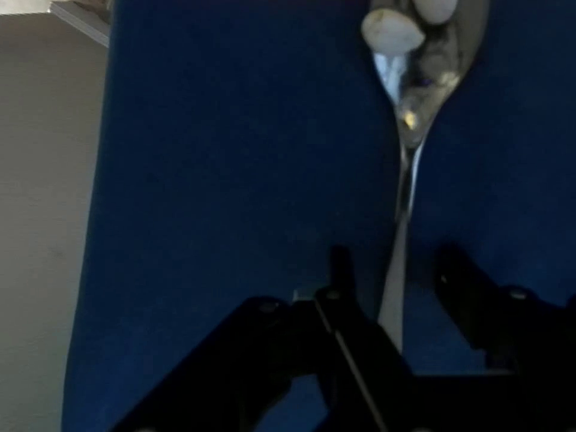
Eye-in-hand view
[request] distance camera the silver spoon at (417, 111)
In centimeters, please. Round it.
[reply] Depth: 14 centimeters.
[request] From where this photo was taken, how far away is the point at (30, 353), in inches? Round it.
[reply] Its depth is about 18 inches.
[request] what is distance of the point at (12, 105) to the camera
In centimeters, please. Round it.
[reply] About 74 centimeters from the camera.
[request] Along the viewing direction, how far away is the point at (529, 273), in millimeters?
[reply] It's roughly 160 millimeters from the lens.
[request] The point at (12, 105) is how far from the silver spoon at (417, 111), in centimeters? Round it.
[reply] Somewhere around 78 centimeters.
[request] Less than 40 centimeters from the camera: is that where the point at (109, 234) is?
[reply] yep
